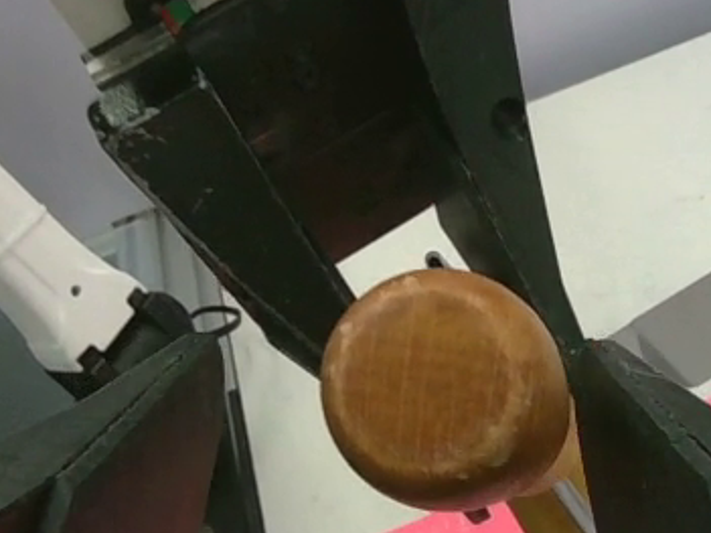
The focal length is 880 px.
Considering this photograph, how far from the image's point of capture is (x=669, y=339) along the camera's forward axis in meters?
0.599

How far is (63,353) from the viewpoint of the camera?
53.5 cm

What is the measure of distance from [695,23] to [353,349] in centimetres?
87.1

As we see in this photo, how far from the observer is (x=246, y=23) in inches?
6.33

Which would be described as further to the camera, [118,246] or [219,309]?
[118,246]

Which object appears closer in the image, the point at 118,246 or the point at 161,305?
the point at 161,305

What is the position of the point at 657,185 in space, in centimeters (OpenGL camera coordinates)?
(24.7, 6.6, -70.2)

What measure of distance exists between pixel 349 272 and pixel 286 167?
0.542 meters

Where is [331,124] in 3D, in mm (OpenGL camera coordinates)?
(-5, 31, -193)

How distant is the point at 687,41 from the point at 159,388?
0.878 meters

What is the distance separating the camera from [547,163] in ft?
2.488

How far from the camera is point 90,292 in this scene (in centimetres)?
53.7

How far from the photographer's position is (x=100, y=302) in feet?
1.777

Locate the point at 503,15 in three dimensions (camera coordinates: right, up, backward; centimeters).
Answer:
(2.9, 4.9, -16.7)

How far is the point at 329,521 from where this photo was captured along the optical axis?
23.07 inches

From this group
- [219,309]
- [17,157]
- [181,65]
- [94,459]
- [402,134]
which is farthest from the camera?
[17,157]

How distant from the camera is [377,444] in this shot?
102mm

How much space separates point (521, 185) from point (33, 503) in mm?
126

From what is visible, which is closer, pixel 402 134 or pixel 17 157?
pixel 402 134

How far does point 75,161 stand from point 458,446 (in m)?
0.772

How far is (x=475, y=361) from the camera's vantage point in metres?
0.100

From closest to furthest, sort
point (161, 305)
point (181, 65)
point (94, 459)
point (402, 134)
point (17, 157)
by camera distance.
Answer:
point (94, 459), point (181, 65), point (402, 134), point (161, 305), point (17, 157)
